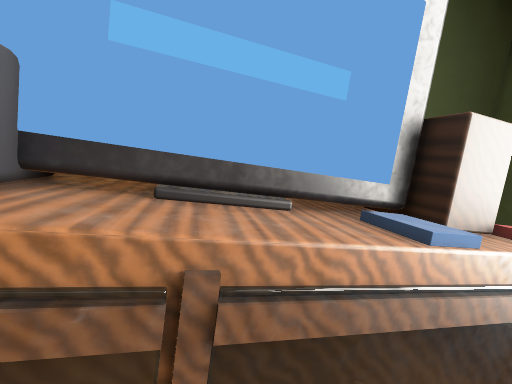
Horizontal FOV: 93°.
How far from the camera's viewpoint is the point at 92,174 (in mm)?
553

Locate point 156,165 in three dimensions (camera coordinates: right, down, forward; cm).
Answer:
(-23.8, -6.4, 57.8)

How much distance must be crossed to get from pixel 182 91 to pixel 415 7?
0.72m

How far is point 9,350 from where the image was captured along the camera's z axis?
0.27 metres

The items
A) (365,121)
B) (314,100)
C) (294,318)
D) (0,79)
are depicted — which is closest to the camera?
(294,318)

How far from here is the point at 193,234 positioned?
1.145ft

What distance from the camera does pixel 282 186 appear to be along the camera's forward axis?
0.68m

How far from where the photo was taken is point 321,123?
2.224ft

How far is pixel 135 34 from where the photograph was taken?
20.60 inches

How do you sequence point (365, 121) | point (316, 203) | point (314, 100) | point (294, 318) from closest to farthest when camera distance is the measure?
1. point (294, 318)
2. point (314, 100)
3. point (365, 121)
4. point (316, 203)

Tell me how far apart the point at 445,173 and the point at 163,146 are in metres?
0.81

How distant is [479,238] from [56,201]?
2.785ft

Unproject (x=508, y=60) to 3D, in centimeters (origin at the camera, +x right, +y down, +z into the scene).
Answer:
(218.7, -113.9, 209.0)

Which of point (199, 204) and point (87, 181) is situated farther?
point (87, 181)

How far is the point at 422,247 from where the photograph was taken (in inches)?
18.65

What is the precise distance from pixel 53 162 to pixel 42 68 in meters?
0.19

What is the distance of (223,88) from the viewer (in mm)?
593

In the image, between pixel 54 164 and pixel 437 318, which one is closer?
pixel 437 318

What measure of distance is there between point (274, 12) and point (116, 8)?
35.7 cm

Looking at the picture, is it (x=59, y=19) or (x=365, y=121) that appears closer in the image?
(x=59, y=19)

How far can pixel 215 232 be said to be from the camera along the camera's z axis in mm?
373

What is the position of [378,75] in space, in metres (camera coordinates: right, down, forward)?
(0.359, -0.341, 0.706)

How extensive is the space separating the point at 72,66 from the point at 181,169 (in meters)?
0.30
